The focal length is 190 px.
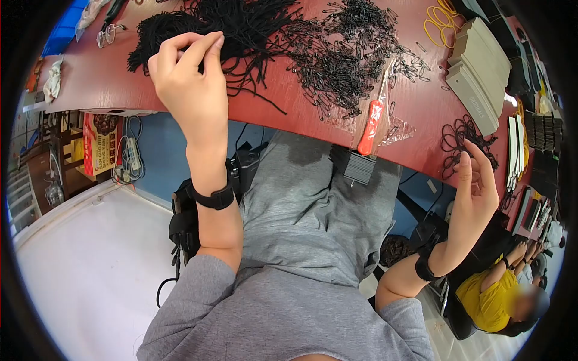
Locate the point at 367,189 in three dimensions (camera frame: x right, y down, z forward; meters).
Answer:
(0.181, 0.010, 0.409)

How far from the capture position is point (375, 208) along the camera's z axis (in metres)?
0.399

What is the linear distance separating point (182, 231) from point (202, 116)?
8.68 inches

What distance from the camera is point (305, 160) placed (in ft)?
1.310

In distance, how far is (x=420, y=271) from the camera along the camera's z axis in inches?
8.29

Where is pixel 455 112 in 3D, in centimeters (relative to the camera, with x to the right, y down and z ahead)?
(23.6, -10.3, 16.9)

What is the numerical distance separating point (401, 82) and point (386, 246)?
3.452 feet

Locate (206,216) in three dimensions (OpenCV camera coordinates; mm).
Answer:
(-120, 45, 243)

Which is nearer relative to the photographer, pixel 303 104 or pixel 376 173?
pixel 303 104

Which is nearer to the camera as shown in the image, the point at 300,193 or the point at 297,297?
the point at 297,297

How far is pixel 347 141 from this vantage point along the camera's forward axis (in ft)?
0.650

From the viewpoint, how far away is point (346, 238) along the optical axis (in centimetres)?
41.3

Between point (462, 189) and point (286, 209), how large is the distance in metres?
0.334

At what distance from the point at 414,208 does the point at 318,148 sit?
28.6 centimetres

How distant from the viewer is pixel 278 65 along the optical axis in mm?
175

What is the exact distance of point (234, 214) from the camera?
272mm

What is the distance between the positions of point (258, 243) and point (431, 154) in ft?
1.187

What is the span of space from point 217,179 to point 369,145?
17.8 centimetres

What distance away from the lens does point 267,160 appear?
0.426m

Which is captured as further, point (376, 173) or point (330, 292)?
point (376, 173)

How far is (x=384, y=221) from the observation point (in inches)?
16.01

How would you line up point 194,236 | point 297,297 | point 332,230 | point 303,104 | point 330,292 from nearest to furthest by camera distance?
1. point 303,104
2. point 297,297
3. point 330,292
4. point 194,236
5. point 332,230

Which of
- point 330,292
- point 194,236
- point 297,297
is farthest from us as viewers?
point 194,236
